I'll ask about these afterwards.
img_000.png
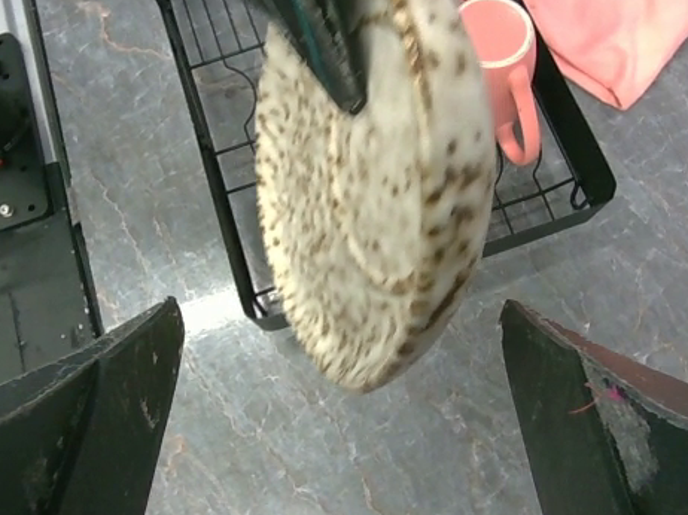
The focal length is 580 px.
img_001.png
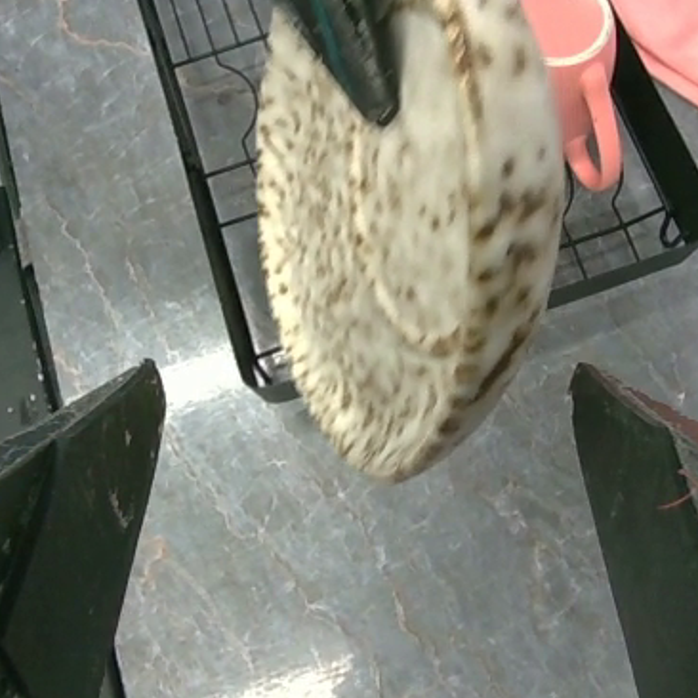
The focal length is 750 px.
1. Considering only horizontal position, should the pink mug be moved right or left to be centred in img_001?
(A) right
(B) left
(B)
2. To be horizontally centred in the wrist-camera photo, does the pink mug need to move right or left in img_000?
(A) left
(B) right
(A)
